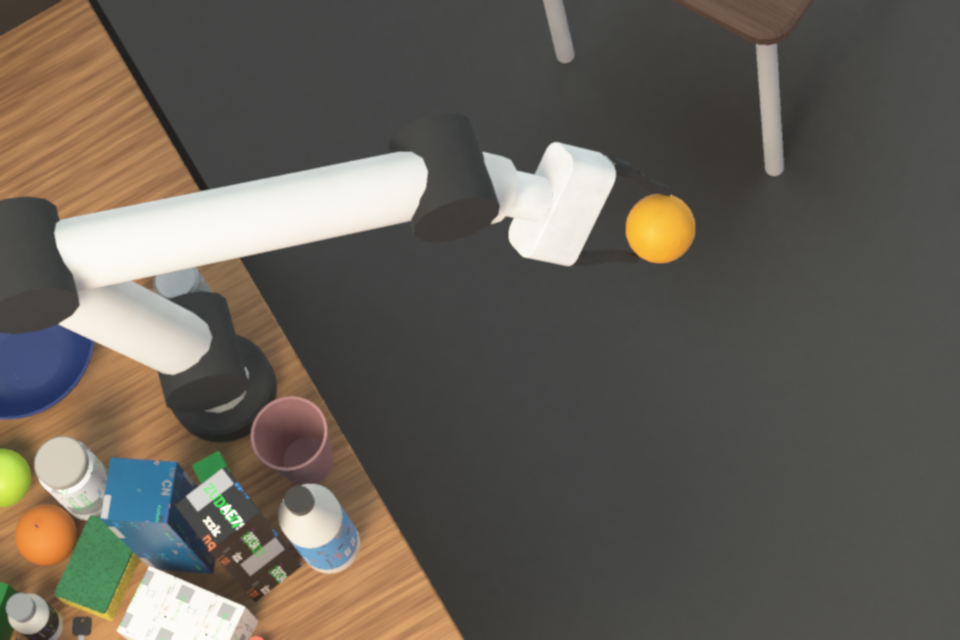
3D distance between the surface at column 245, row 14 and the key seen at column 82, row 626 (feet)	5
the cup seen at column 293, row 440 z-depth (feet)	9
range to the jar seen at column 72, row 475 (feet)	9
shallower of the box seen at column 238, row 534 and the surface at column 220, row 66	box seen at column 238, row 534
